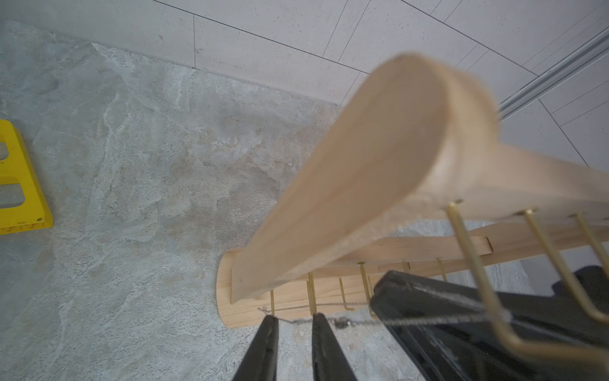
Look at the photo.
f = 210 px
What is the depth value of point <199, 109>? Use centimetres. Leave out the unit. 34.5
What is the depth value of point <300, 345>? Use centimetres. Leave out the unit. 26.5
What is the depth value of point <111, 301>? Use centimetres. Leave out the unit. 21.8
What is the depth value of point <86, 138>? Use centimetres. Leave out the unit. 26.8
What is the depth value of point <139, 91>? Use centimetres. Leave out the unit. 31.8
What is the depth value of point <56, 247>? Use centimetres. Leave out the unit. 21.9
